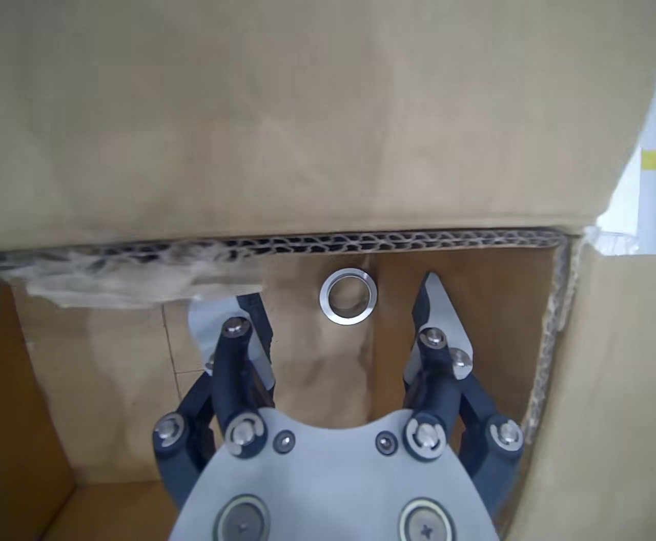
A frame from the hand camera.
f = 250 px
Question: i need the depth for the surface at (307, 345)
Answer: Looks like 0.216 m.

Question: Between the surface at (335, 339) and the surface at (552, 416), which is at greater depth?
Answer: The surface at (335, 339) is farther.

Question: For this photo, is the surface at (259, 527) or the surface at (124, 411) closer to the camera?
Answer: the surface at (259, 527)

Question: distance from camera to the surface at (287, 295)?
Answer: Roughly 0.205 m from the viewpoint.

Question: If I'm looking through this camera, how far away is the surface at (535, 457)?
Answer: Somewhere near 0.076 m.

Question: Please compute the straight-line distance between the surface at (259, 527) and the surface at (307, 345).
Answer: Around 0.171 m.

